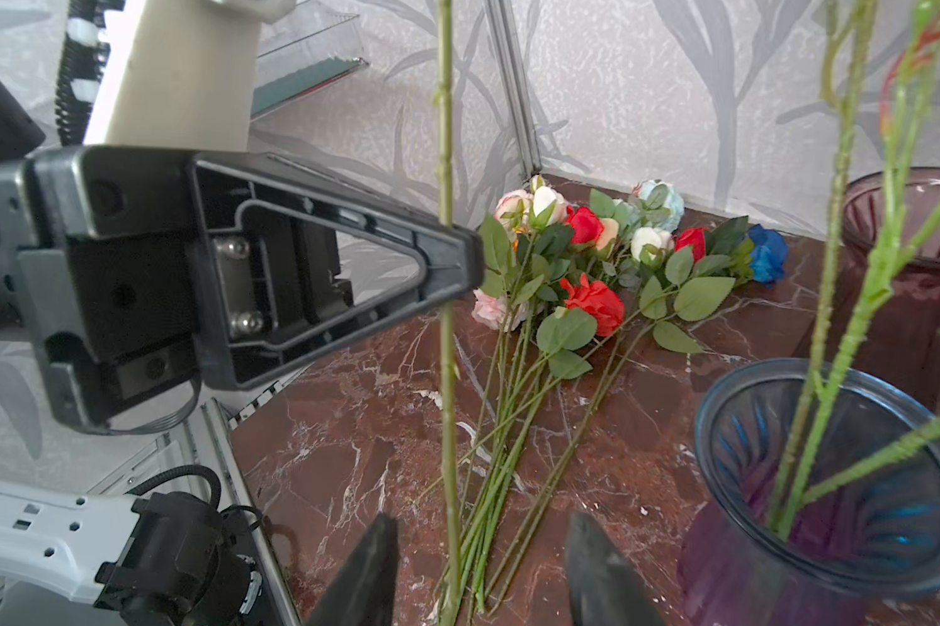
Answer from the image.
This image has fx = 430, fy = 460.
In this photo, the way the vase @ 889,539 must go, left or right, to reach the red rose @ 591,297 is left.
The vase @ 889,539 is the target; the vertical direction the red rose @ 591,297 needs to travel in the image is down.
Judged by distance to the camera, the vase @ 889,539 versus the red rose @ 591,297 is closer.
